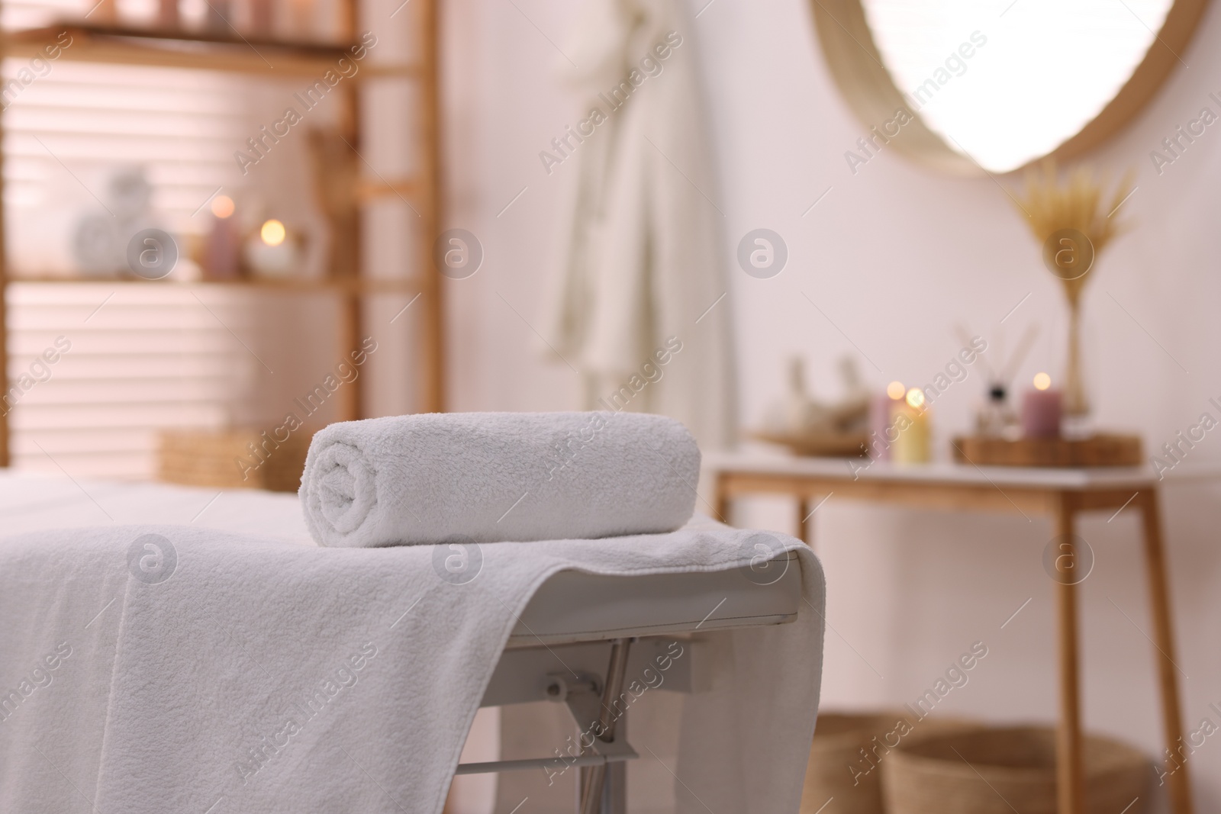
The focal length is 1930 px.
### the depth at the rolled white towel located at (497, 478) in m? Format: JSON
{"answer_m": 1.90}

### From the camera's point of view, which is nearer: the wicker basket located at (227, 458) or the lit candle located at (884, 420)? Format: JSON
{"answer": "lit candle"}

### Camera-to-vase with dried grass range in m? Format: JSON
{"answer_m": 2.81}

